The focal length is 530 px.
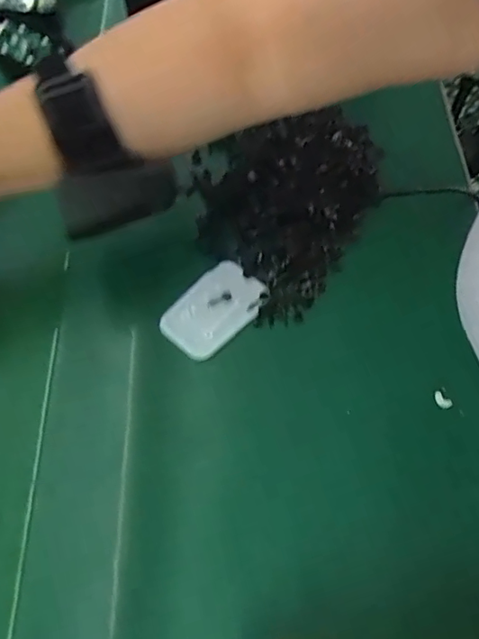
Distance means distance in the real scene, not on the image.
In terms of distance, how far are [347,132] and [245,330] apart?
0.188 m

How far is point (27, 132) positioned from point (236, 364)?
17.9cm

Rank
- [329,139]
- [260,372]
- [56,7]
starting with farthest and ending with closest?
[56,7], [329,139], [260,372]

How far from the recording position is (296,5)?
28.5cm

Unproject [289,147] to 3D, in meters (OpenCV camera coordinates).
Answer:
(0.039, -0.134, 0.418)

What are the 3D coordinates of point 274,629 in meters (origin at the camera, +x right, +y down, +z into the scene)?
(0.019, 0.172, 0.289)

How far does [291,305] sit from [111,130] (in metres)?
0.154

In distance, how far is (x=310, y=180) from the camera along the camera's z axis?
1.293 ft

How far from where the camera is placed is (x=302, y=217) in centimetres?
38.2

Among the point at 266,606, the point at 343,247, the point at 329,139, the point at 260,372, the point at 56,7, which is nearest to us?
the point at 266,606

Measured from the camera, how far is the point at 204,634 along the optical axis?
0.284 metres

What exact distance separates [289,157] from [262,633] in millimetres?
319

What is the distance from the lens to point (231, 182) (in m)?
0.398

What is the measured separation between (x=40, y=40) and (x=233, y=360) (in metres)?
0.335

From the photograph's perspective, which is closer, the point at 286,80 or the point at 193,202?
the point at 286,80

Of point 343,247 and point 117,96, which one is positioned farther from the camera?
point 343,247

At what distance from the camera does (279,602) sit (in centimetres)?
29.5

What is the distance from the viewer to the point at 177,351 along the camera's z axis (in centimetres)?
33.7

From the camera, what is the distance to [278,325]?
1.159 ft

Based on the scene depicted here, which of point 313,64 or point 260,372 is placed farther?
point 260,372

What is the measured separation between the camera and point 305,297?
14.14 inches

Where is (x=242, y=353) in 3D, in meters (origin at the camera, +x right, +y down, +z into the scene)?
(0.002, 0.022, 0.343)

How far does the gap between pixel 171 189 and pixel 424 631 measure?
292mm
